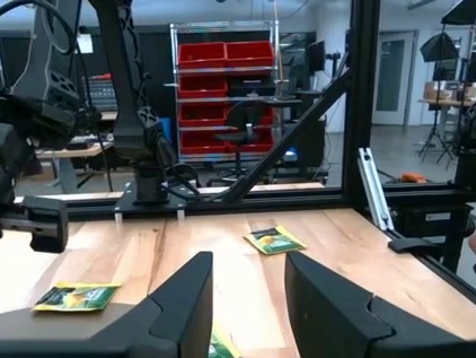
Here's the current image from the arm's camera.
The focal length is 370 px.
The yellow-green packet at [70, 297] sits 38.8 cm from the camera.
Compared with the fingertips, the yellow-green packet at [70, 297] sits off to the side by 16.8 cm to the left.
In the end effector's frame, the yellow-green packet at [70, 297]'s up/down displacement from the approach line is 16.8 cm down.
